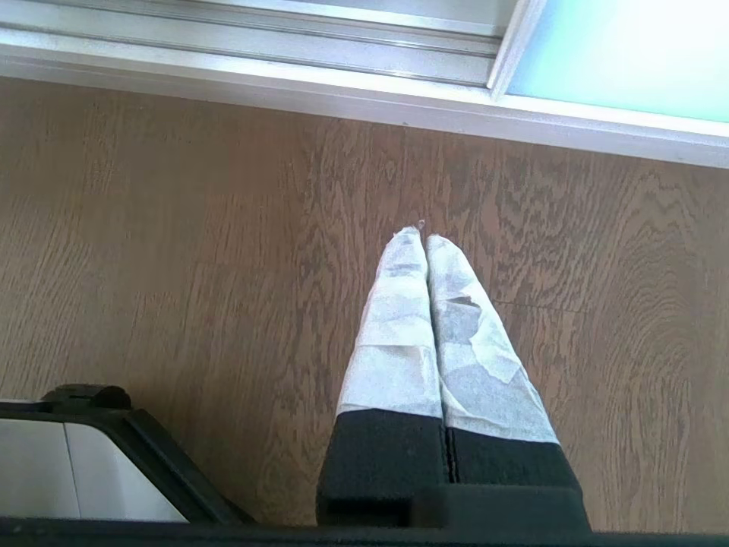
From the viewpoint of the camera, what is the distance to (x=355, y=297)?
0.63m

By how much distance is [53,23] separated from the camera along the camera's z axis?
2.059ft

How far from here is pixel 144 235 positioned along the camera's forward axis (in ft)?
2.12

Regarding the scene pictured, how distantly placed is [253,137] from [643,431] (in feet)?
2.06

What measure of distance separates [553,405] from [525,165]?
1.021 feet

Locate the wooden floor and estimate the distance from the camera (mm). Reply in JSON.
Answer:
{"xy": [116, 228], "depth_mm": 648}

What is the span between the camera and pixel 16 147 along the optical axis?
670 millimetres

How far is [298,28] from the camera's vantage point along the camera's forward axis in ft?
2.01

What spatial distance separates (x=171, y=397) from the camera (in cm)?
61.5

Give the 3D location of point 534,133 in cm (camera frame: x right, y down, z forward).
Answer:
(22.2, -18.2, 62.9)

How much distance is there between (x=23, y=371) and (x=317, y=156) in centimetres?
46.5

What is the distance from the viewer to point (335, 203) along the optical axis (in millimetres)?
643

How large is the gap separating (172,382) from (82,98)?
0.41 metres

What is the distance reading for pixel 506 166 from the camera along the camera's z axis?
2.111 ft

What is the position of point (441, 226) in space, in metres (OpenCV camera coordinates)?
(0.102, -0.062, 0.638)
